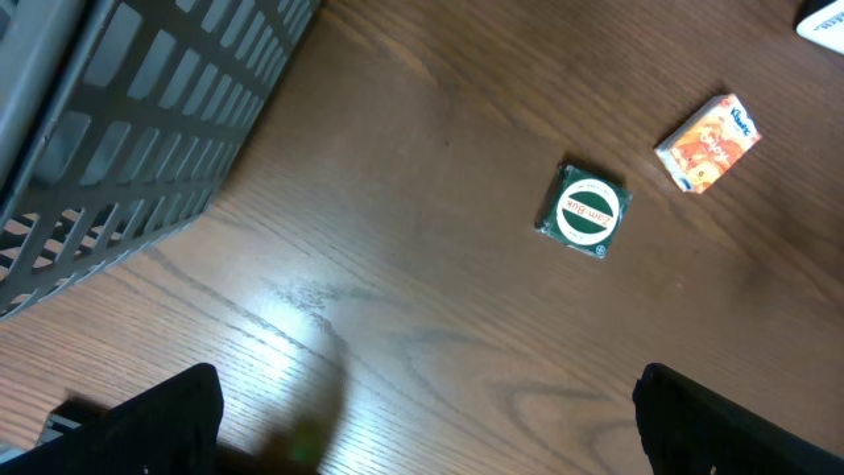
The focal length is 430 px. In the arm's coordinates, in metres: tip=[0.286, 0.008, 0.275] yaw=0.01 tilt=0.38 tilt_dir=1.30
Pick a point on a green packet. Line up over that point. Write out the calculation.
Green packet: at (582, 215)
Spot straight below the gripper: (388, 247)
Error right in the picture ≈ 0.162 m
Error up in the picture ≈ 0.029 m
Picture right, in the arm's axes = (cos(yaw), sin(yaw)) = (cos(0.01), sin(0.01)) = (1.000, 0.010)
Picture up, in the arm's axes = (-sin(yaw), cos(yaw)) = (-0.010, 1.000)
Move = error right · picture right + error up · picture up = 0.162 · (1.000, 0.010) + 0.029 · (-0.010, 1.000) = (0.162, 0.031) m
New position = tip + move = (0.286, 0.008) + (0.162, 0.031) = (0.448, 0.039) m
Distance to move = √(0.162² + 0.031²) = 0.165 m
Lined up before moving (within 0.02 m)? 0.165 ≥ 0.02, so no
